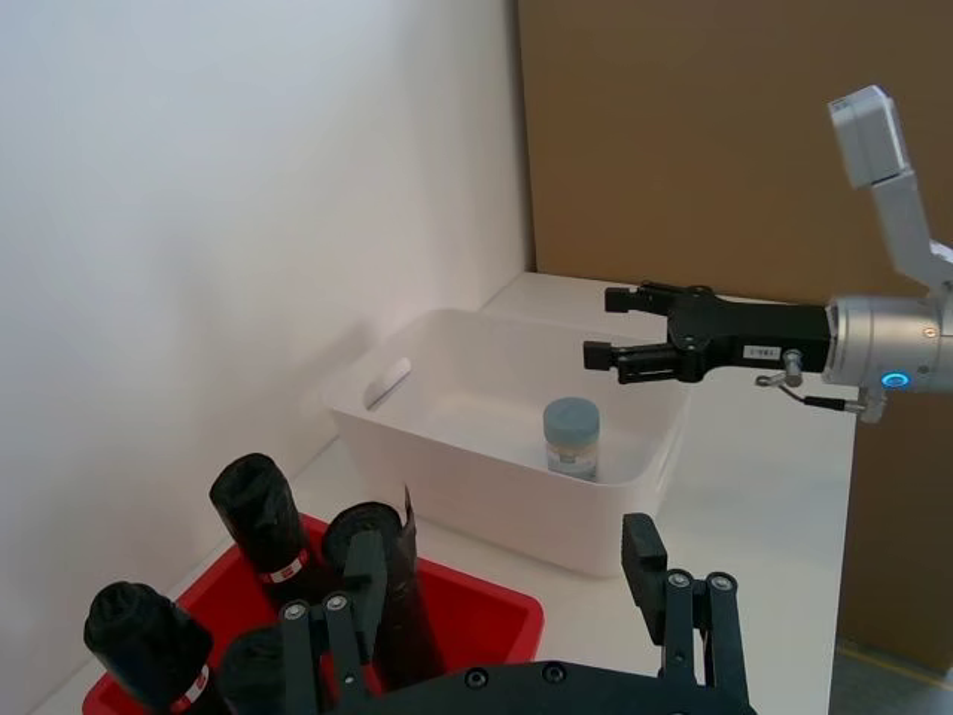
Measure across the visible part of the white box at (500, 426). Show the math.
Actual size ≈ 21.7 cm
Endpoints: (465, 530), (536, 322)
Size in the image = √((536 - 465)² + (530 - 322)²) = 220 px
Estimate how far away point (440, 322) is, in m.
0.648
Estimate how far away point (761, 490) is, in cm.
52.0
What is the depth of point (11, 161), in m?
0.363
